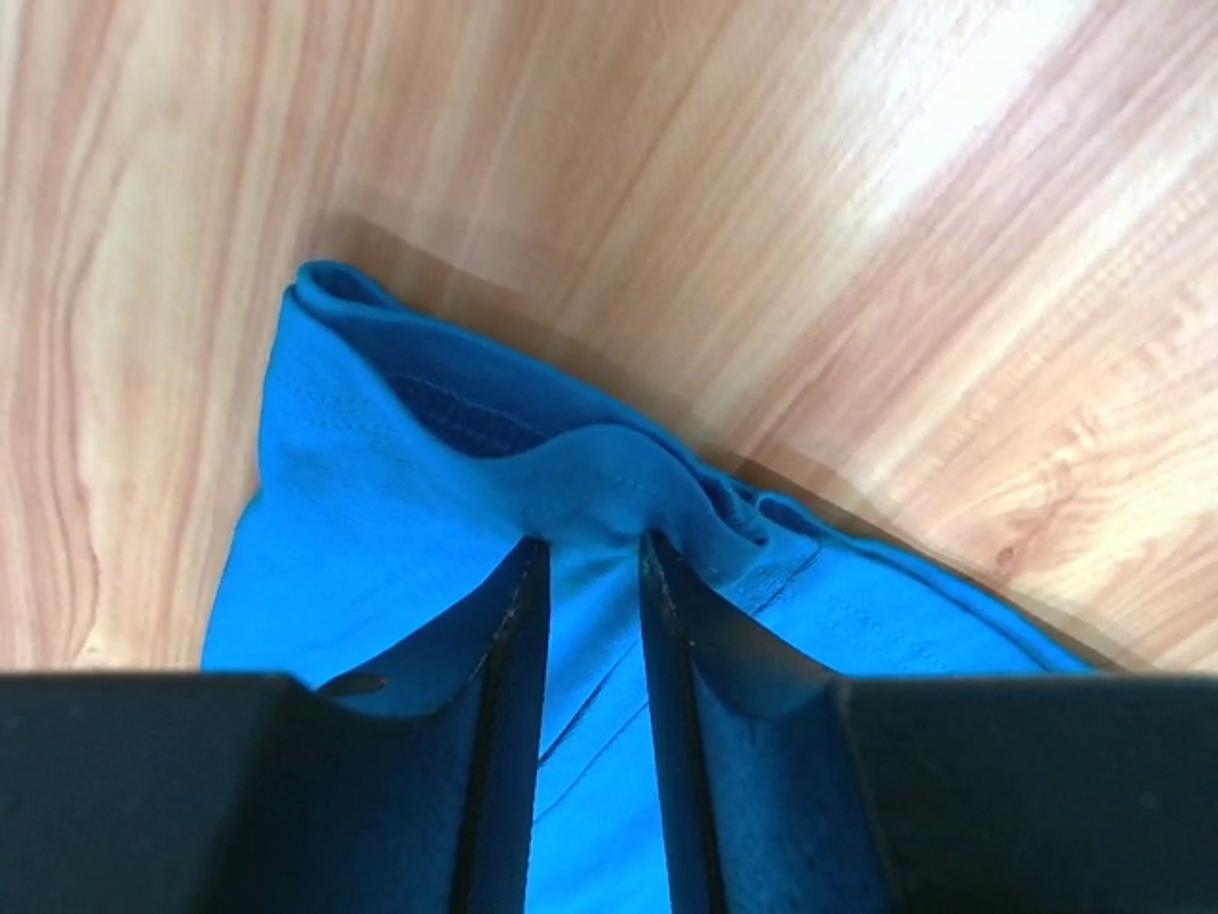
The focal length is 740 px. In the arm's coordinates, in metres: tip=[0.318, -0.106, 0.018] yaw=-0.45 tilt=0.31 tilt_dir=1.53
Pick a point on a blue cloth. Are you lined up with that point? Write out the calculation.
Blue cloth: at (421, 446)
Going straight down, the gripper lands at: (595, 554)
Offset right in the image ≈ -0.031 m
Offset up in the image ≈ 0.026 m
Image right, in the arm's axes = (cos(yaw), sin(yaw)) = (cos(-0.45), sin(-0.45)) = (0.900, -0.435)
Image up, in the arm's axes = (-sin(yaw), cos(yaw)) = (0.435, 0.900)
Move = offset right * image right + offset up * image up = -0.031 * (0.900, -0.435) + 0.026 * (0.435, 0.900) = (-0.017, 0.037) m
New position = tip + move = (0.318, -0.106) + (-0.017, 0.037) = (0.301, -0.069) m
Distance to move = sqrt((-0.017)^2 + 0.037^2) = 0.041 m
Lined up (within 0.02 m)? 0.041 >= 0.02, so no
